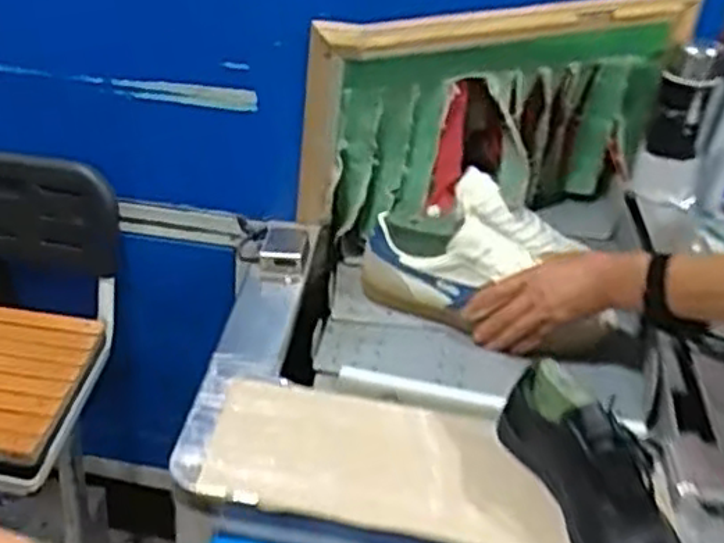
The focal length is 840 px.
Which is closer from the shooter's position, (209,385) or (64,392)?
(209,385)

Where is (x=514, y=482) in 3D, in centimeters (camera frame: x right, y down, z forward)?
(14.0, 19.8, 82.2)

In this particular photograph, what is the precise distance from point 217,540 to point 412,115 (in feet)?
1.93

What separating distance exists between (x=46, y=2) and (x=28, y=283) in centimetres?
40.2

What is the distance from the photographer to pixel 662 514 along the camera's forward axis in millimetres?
753

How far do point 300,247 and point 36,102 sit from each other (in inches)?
16.75

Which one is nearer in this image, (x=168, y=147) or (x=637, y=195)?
(x=168, y=147)

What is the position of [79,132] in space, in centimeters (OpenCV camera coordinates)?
(-39.2, -19.4, 113.3)

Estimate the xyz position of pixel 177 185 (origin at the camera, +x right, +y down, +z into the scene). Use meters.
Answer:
(-0.258, -0.121, 1.158)

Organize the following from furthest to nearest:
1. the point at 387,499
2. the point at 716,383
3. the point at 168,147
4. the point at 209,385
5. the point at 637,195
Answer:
the point at 637,195 → the point at 168,147 → the point at 716,383 → the point at 209,385 → the point at 387,499

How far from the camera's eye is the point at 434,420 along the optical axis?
859 millimetres

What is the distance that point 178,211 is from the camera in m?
1.17

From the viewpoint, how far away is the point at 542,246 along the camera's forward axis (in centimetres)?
113.9

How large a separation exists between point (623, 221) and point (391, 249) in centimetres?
38.9

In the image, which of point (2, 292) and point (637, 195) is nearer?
point (2, 292)

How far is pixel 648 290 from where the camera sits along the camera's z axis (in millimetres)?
978

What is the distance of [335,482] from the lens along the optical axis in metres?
0.79

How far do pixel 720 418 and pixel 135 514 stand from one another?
3.178ft

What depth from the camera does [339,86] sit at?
104.7 centimetres

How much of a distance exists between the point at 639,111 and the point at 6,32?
0.94 meters

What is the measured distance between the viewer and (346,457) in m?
0.81

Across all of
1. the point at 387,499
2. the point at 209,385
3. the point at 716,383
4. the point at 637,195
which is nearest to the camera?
the point at 387,499

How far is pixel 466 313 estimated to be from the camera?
3.461 feet
